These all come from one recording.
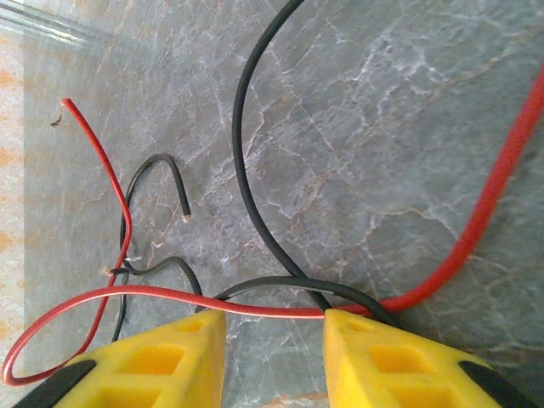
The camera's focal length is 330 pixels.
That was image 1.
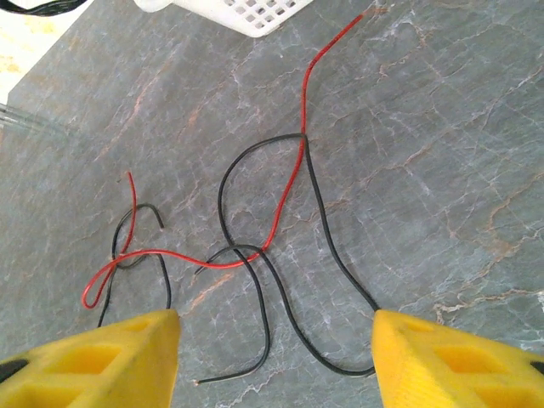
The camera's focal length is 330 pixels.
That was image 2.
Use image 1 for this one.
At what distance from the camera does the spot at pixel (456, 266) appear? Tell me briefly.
Roughly 75 millimetres from the viewpoint.
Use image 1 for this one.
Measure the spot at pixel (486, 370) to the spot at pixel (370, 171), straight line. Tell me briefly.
52 millimetres or so.
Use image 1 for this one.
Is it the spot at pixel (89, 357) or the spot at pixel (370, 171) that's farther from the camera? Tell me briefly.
The spot at pixel (370, 171), by depth.
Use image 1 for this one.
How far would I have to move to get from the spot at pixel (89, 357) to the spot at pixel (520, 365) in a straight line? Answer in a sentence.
It's about 87 millimetres.
